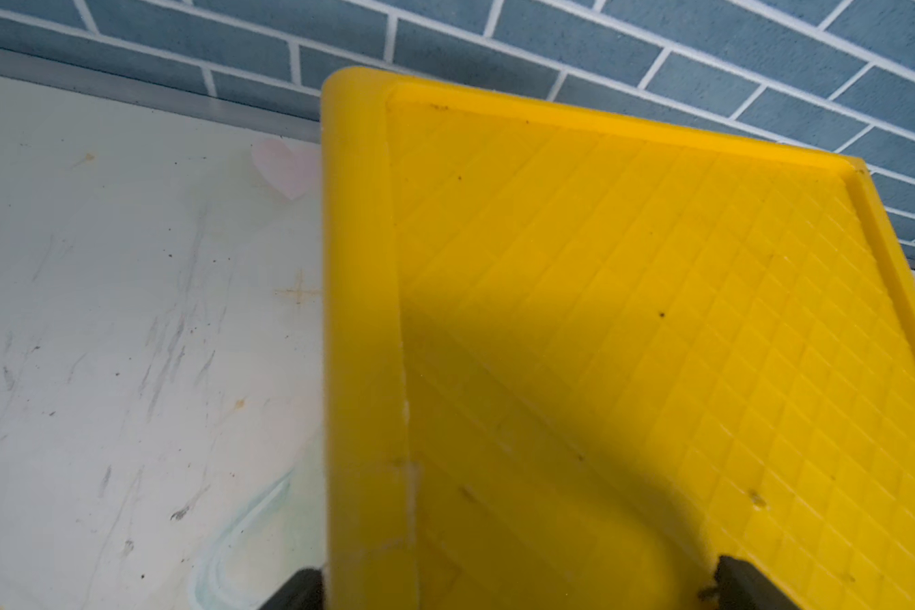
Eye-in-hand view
From the fingertips, the distance to the yellow plastic drawer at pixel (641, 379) comes to 2in.
